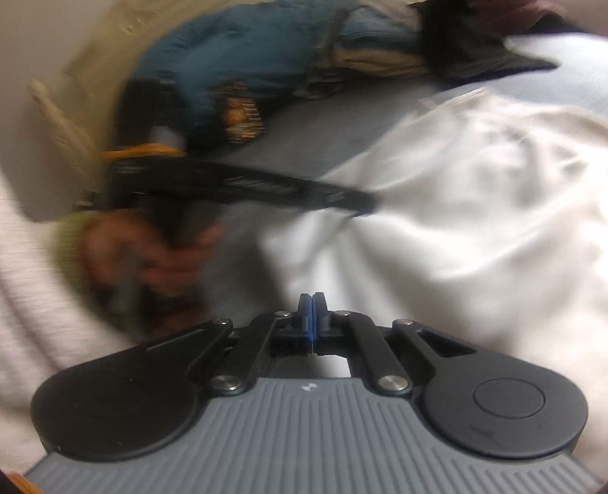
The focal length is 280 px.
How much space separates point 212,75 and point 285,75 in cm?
18.1

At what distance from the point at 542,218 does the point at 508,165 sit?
0.070 m

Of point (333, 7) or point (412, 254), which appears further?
point (333, 7)

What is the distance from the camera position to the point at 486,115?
0.872ft

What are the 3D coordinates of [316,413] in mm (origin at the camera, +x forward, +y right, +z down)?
(48, 1, 35)

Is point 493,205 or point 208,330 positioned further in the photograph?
point 493,205

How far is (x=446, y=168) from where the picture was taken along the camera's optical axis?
0.750ft

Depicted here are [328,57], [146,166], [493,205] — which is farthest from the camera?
[328,57]

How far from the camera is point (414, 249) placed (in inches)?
7.40

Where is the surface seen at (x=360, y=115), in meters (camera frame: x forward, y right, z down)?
(0.429, 0.081, -0.198)

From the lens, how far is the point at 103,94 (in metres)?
0.877

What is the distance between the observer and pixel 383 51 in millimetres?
422

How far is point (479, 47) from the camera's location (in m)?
0.383

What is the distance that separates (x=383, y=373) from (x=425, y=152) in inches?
9.94

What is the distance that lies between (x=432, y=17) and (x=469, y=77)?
152 millimetres

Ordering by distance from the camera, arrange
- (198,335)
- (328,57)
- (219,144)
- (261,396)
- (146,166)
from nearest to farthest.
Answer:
(261,396)
(198,335)
(146,166)
(328,57)
(219,144)

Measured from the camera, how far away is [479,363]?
0.058 meters

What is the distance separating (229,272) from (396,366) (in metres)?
0.248

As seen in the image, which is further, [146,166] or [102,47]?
[102,47]

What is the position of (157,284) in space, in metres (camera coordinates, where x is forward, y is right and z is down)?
(0.194, -0.118, 0.037)

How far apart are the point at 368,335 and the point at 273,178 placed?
122mm

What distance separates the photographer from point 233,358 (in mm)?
67

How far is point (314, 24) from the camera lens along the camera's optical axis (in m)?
0.648
